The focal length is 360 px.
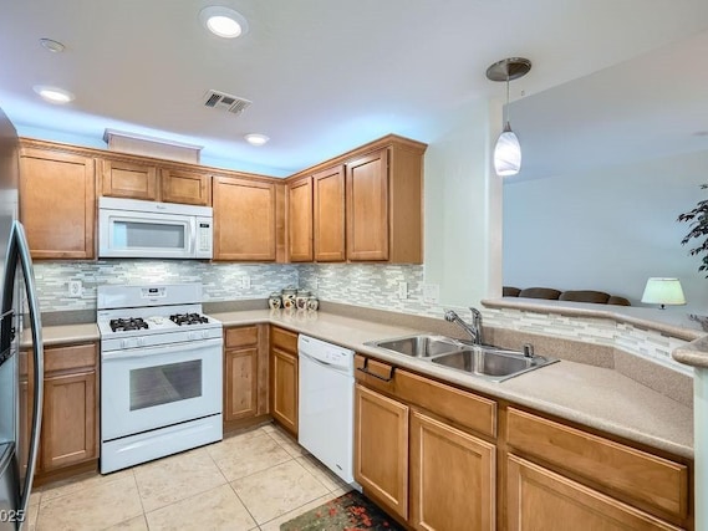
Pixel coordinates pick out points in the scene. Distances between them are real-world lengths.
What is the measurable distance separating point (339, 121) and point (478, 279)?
1491 mm

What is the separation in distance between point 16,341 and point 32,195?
71.5 inches

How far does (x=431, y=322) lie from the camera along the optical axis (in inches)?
99.5

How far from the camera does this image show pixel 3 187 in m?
1.06

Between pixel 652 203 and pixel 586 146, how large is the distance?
1428 millimetres

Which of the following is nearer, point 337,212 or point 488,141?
point 488,141

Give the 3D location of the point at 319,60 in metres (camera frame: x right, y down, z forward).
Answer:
(-0.18, -1.04, 1.80)

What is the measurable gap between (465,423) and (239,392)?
2020 mm

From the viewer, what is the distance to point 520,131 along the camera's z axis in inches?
128

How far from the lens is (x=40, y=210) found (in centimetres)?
244

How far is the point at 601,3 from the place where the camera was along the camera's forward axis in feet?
4.53

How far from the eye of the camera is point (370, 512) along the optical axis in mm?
2024

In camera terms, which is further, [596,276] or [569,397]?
[596,276]

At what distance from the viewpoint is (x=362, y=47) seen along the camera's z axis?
1.69 m

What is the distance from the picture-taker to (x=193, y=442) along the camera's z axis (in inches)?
104

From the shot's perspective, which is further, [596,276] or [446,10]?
[596,276]

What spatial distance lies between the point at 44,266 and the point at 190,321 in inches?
44.7

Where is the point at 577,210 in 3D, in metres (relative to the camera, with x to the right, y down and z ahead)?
(3.16, -0.77, 5.07)

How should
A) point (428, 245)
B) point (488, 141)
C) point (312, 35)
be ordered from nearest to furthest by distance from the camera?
point (312, 35), point (488, 141), point (428, 245)

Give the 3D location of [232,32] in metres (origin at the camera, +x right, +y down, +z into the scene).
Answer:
(-0.54, -1.02, 1.57)

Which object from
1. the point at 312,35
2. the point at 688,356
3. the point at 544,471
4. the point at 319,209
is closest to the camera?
the point at 688,356

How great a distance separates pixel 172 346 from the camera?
2565 mm

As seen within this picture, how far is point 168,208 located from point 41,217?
789 mm
